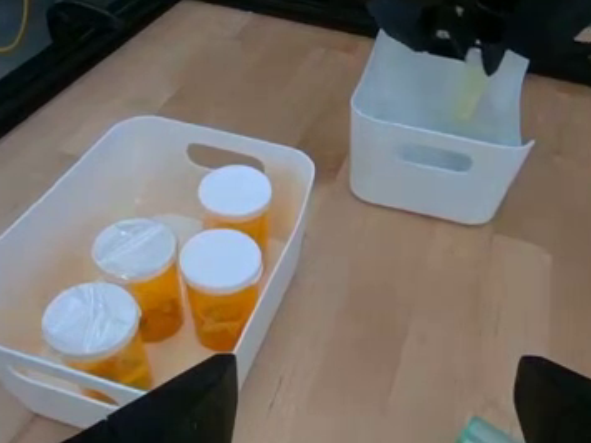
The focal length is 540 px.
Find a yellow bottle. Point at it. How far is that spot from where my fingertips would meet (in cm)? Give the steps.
Where the fingertips would meet: at (375, 390), depth ≈ 11.0 cm
Yellow bottle: at (218, 253), depth ≈ 30.7 cm
Ahead = object depth - fingertip depth = 30.7 - 11.0 = 19.7 cm
Right of the fingertips ≈ -7.1 cm
Down from the fingertips ≈ -4.3 cm
Straight-line distance = sqrt(ahead^2 + right^2 + down^2) = sqrt(19.7^2 + (-7.1)^2 + (-4.3)^2) = 21.4 cm
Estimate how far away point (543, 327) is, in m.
0.386
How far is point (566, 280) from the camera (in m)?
0.420
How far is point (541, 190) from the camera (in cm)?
49.5
